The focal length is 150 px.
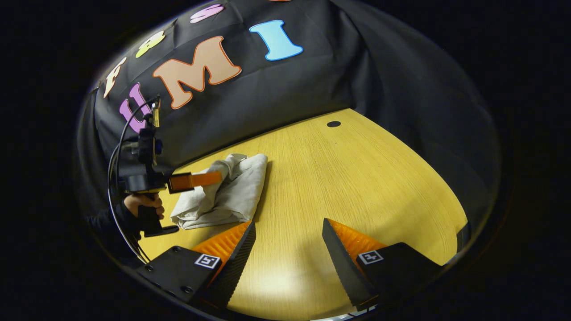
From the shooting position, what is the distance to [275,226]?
0.260 m

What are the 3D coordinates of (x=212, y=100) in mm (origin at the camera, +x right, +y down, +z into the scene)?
(-324, -318, 508)

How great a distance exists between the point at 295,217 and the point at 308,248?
77 millimetres

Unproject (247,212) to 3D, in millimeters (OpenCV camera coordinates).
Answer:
(-79, 114, 270)

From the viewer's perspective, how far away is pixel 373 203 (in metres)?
0.226

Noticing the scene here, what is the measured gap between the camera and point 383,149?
1.050 feet

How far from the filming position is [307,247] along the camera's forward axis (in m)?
0.206

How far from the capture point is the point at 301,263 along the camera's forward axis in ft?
0.601

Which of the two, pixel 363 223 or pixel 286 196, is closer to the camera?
pixel 363 223

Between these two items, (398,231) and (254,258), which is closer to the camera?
(398,231)

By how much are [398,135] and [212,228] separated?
0.916m

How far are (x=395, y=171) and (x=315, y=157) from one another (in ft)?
0.716

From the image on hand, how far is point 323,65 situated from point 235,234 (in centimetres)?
65.7

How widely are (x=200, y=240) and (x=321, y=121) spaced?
0.638 m

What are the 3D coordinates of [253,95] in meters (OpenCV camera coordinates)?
(-0.137, -0.326, 0.523)

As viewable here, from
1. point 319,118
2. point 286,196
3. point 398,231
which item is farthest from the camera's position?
point 319,118

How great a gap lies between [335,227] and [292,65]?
0.614 meters

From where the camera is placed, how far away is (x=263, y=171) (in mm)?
381

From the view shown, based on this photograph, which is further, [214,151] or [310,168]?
[214,151]

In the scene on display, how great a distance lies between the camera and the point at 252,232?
129 millimetres

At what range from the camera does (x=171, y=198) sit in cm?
47.4

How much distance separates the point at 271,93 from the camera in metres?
0.523

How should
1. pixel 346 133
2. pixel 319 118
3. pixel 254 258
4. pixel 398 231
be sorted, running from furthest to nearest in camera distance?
pixel 319 118 → pixel 346 133 → pixel 254 258 → pixel 398 231
